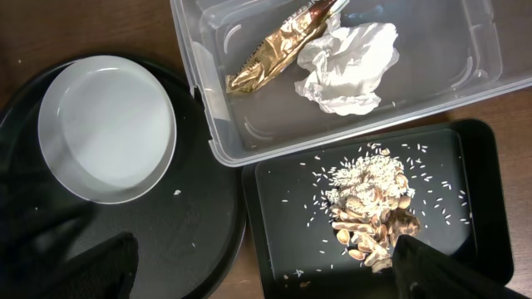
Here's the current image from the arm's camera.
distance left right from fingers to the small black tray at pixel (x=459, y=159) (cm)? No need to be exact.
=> Maybe 23 cm right.
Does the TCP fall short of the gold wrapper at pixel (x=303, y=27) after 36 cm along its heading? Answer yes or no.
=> No
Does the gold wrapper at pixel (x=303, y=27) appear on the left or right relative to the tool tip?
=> I'd say right.
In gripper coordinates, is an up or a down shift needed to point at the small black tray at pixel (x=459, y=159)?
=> The gripper should go down.
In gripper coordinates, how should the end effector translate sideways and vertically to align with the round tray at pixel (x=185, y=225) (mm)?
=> Go 103 mm left and 167 mm down.
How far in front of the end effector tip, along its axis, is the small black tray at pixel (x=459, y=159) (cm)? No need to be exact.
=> 21 cm or so.
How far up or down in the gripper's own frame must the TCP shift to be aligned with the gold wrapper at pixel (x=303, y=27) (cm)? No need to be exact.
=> Go 7 cm up.
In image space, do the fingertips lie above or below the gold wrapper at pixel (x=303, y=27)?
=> In the image, the fingertips are below the gold wrapper at pixel (x=303, y=27).
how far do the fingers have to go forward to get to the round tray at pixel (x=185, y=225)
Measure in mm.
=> About 207 mm.
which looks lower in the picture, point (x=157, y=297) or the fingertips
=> In the picture, point (x=157, y=297) appears lower than the fingertips.
